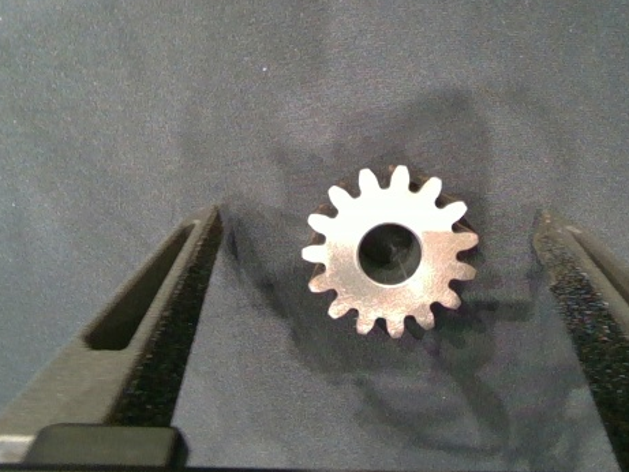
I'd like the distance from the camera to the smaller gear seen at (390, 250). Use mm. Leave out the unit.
131

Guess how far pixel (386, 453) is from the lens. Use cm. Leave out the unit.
14.3

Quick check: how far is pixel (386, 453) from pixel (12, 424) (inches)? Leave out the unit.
4.4

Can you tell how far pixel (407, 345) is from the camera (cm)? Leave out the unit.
13.7

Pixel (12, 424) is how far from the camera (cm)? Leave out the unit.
6.7

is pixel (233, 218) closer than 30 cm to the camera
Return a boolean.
True

